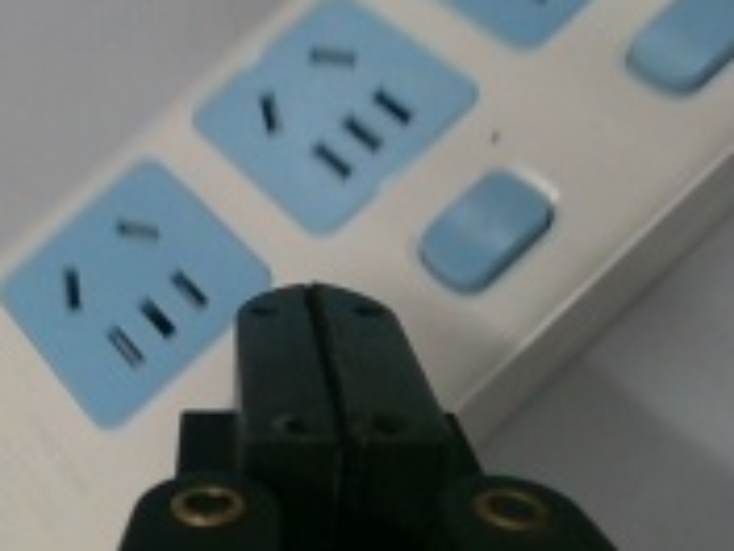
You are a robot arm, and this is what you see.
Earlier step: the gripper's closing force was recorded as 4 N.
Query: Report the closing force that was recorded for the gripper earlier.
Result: The recorded closing force was 4 N.
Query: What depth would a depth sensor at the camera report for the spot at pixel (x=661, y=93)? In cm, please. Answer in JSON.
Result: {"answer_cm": 13.8}
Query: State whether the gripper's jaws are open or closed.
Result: The gripper's jaws are closed.
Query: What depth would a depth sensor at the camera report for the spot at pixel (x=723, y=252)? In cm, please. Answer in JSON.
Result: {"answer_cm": 15.6}
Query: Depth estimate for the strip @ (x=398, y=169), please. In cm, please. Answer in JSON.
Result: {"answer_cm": 13.8}
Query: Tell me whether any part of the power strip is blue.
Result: Yes, some of it is.
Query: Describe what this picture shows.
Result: A black gripper is in front of a white power strip with blue socket panels and blue switches, resting on a pale grey surface.
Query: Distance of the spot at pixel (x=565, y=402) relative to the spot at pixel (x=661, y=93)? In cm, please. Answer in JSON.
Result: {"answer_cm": 4.8}
